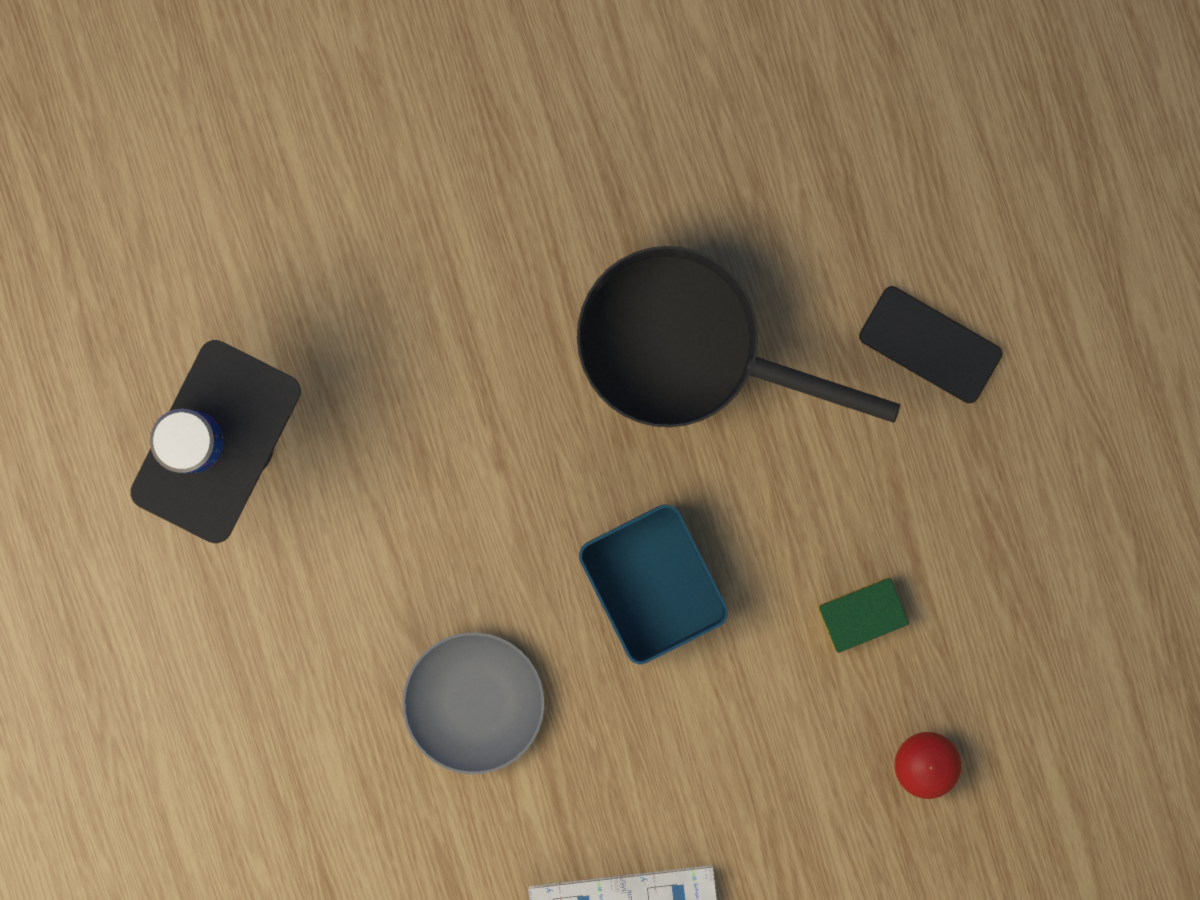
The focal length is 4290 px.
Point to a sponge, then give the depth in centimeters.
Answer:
[863, 615], 479.1 centimeters

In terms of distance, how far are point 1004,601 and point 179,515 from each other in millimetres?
951

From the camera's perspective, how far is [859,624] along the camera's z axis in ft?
15.719

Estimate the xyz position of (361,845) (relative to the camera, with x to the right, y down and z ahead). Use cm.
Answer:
(-26.8, 44.5, 482.5)

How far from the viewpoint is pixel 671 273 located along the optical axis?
482.6 centimetres

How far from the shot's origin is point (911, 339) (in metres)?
4.821

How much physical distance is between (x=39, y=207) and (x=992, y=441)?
3.627ft

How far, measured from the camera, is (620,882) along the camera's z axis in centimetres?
479.3

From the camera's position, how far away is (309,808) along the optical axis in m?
4.825

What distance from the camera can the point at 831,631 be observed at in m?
4.791

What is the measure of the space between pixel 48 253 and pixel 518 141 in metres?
0.544

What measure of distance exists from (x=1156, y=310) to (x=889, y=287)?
0.992 ft

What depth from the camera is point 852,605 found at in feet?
15.720

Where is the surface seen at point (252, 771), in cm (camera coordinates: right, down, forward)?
(-39.1, 36.2, 482.5)

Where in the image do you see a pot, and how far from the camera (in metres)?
(684,342), 4.825 metres

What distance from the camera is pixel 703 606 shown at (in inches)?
189.91
